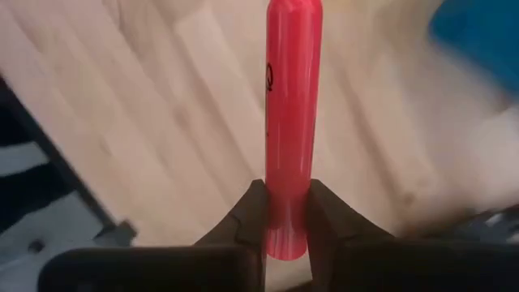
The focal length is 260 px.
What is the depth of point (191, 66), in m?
0.276
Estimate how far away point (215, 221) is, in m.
0.337
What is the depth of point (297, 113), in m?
0.086
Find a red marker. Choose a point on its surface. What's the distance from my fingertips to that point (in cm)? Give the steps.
Where the fingertips would meet: at (282, 192), depth ~ 10.9 cm
Red marker: at (294, 19), depth ~ 7.8 cm
Forward = object depth - fingertip depth = 7.8 - 10.9 = -3.1 cm
Right of the fingertips ~ 0.1 cm
Down from the fingertips ~ -5.7 cm
Total distance = sqrt(forward**2 + right**2 + down**2) = sqrt((-3.1)**2 + 0.1**2 + (-5.7)**2) = 6.5 cm
